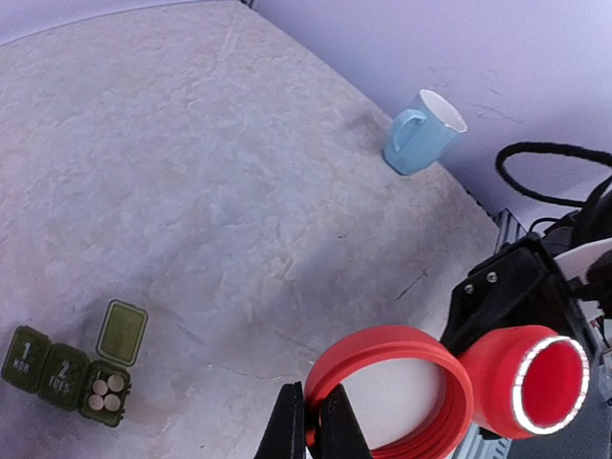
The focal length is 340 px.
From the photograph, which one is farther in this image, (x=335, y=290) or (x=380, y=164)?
(x=380, y=164)

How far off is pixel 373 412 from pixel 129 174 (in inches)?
11.40

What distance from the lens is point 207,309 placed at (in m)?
0.256

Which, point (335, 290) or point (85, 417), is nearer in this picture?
point (85, 417)

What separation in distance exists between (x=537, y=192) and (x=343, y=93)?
0.414 m

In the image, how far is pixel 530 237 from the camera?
0.185 metres

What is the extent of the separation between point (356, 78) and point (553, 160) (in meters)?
0.423

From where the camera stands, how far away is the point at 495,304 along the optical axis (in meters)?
0.160

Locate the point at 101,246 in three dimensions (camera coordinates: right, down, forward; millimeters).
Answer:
(-167, 13, 241)

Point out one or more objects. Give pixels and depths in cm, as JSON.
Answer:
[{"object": "red cap", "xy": [392, 383], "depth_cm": 9.4}]

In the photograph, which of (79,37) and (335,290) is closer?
(335,290)

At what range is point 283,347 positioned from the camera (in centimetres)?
26.7

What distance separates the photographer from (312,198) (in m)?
0.372

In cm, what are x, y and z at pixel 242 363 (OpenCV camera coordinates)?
(-5.0, 10.3, 24.5)

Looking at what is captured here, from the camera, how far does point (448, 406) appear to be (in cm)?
9.1

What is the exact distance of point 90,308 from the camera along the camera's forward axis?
0.698 ft

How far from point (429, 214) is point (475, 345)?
337 mm

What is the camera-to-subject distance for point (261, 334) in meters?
0.265
